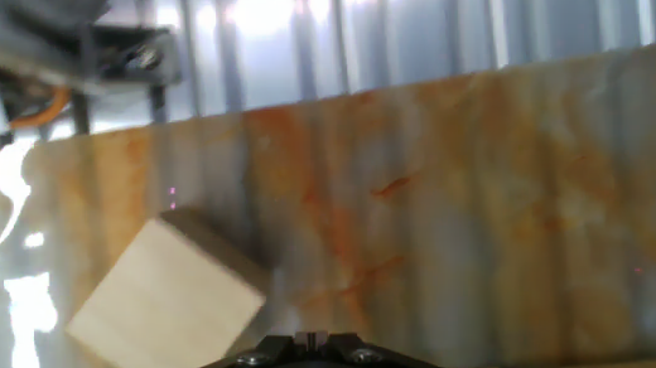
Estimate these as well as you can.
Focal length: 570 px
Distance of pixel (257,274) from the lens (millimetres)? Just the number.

282

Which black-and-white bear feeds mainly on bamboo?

The giant panda

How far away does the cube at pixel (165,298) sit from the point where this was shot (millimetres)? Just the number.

240

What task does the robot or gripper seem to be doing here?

Probably approaching a block to pick it up

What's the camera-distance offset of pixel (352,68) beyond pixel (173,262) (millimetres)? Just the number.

62

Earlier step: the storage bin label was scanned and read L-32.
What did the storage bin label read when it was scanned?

L-32

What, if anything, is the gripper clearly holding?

Nothing that can be seen

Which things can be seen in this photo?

A pale block, a glossy surface with orange and grey patches, a ribbed metallic-looking backdrop, some dark equipment with an orange part, and the tip of a dark gripper.

